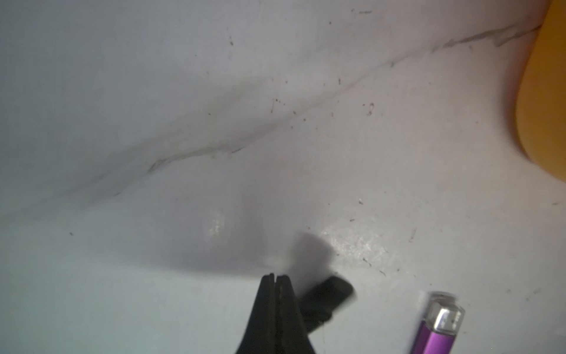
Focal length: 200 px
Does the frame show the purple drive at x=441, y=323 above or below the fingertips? below
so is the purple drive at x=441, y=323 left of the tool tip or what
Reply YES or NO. NO
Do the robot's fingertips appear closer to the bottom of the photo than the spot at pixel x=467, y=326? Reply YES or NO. NO
